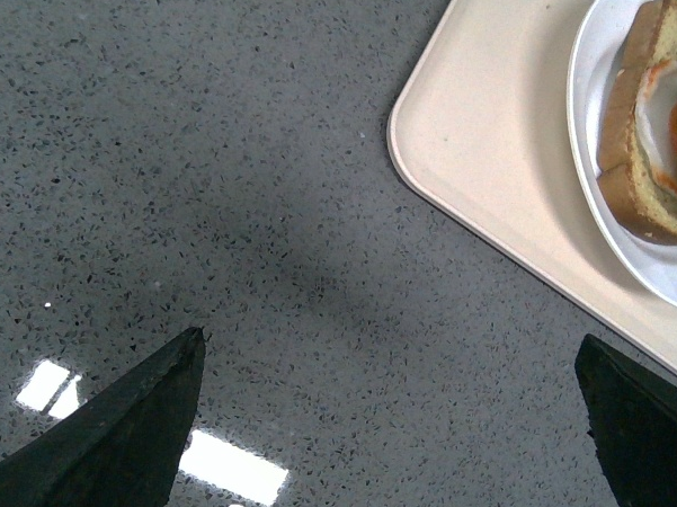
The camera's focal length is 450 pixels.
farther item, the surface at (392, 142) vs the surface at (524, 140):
The surface at (524, 140)
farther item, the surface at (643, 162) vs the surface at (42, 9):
The surface at (643, 162)
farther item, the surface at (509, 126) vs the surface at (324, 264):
The surface at (509, 126)
